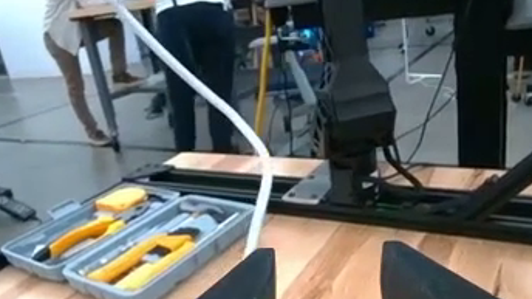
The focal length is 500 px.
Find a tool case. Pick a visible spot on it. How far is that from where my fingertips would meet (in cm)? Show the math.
Where the fingertips would meet: pixel (332, 272), depth: about 11.0 cm
Tool case: pixel (163, 220), depth: about 63.4 cm
Ahead = object depth - fingertip depth = 63.4 - 11.0 = 52.4 cm
Right of the fingertips: about -16.5 cm
Down from the fingertips: about 2.7 cm
Distance = sqrt(ahead^2 + right^2 + down^2) = sqrt(52.4^2 + (-16.5)^2 + 2.7^2) = 55.0 cm
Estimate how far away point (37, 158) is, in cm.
363.3
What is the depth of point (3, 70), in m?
5.172
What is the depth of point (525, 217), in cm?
53.2
